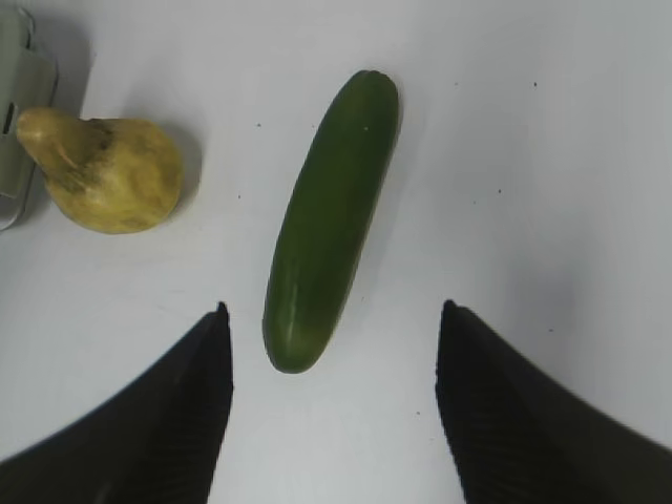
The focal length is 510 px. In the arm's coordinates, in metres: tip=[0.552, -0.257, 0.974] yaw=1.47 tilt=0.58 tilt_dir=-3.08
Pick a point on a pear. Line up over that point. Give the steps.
Pear: at (112, 170)
Going straight down, the gripper lands at: (361, 320)
Offset right in the picture ≈ -0.131 m
Offset up in the picture ≈ 0.082 m
Picture right, in the arm's axes = (cos(yaw), sin(yaw)) = (cos(1.47), sin(1.47)) = (0.101, 0.995)
Picture up, in the arm's axes = (-sin(yaw), cos(yaw)) = (-0.995, 0.101)
Move = offset right × picture right + offset up × picture up = -0.131 × (0.101, 0.995) + 0.082 × (-0.995, 0.101) = (-0.095, -0.122) m
New position = tip + move = (0.552, -0.257) + (-0.095, -0.122) = (0.457, -0.379) m
Length of the move = √((-0.095)² + (-0.122)²) = 0.155 m
Lined up before moving (within 0.02 m)? 0.155 ≥ 0.02, so no
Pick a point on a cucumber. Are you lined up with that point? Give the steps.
Cucumber: at (332, 204)
Going straight down, the gripper lands at: (361, 320)
Offset right in the picture ≈ -0.014 m
Offset up in the picture ≈ 0.064 m
Picture right, in the arm's axes = (cos(yaw), sin(yaw)) = (cos(1.47), sin(1.47)) = (0.101, 0.995)
Picture up, in the arm's axes = (-sin(yaw), cos(yaw)) = (-0.995, 0.101)
Move = offset right × picture right + offset up × picture up = -0.014 × (0.101, 0.995) + 0.064 × (-0.995, 0.101) = (-0.065, -0.007) m
New position = tip + move = (0.552, -0.257) + (-0.065, -0.007) = (0.487, -0.264) m
Length of the move = √((-0.065)² + (-0.007)²) = 0.065 m
Lined up (within 0.02 m)? 0.065 ≥ 0.02, so no
